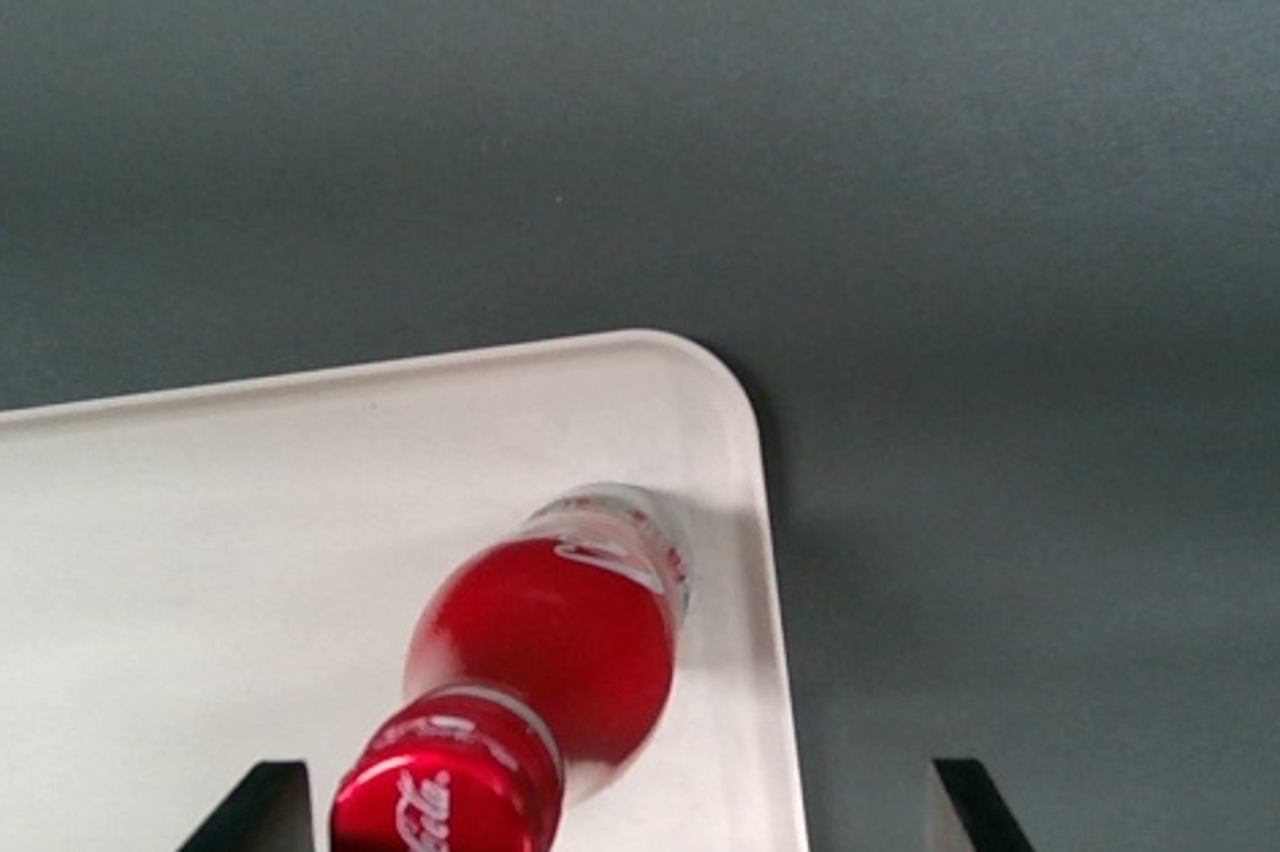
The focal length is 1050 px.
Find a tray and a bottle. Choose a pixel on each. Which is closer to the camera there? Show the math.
Tray: pixel (74, 611), depth ≈ 31.5 cm
Bottle: pixel (538, 676), depth ≈ 17.1 cm
Comparison: 17.1 < 31.5
Closer to the camera: bottle
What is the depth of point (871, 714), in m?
0.309
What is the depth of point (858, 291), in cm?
30.5
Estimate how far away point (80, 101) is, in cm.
31.0
